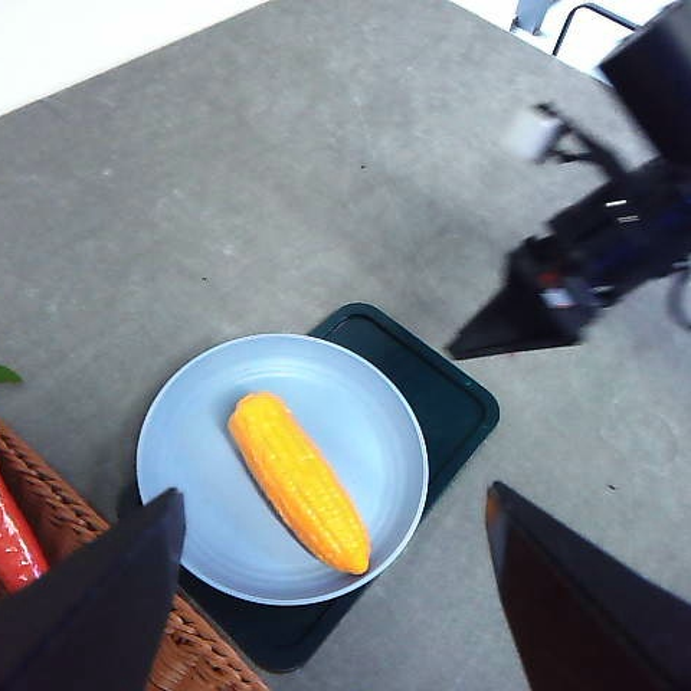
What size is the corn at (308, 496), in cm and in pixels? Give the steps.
Real size ≈ 14.1 cm
Edge pixels: (241, 398), (361, 572)
Size in the image = √((361 − 241)² + (572 − 398)²) = 211 px
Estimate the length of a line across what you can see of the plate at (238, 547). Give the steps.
Real size ≈ 20.1 cm
Edge pixels: (211, 350), (359, 585)
Size in the image = √((359 − 211)² + (585 − 350)²) = 278 px
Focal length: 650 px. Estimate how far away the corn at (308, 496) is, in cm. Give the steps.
Distance = focal length × real size / size in the image = 650 × 14.1 / 211 = 43.4 cm
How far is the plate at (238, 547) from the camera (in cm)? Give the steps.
Distance = focal length × real size / size in the image = 650 × 20.1 / 278 = 47.0 cm
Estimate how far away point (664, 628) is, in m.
0.075
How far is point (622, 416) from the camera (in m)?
0.554
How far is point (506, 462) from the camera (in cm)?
51.4
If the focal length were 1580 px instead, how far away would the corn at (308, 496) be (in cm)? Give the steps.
Distance = focal length × real size / size in the image = 1580 × 14.1 / 211 = 105.6 cm
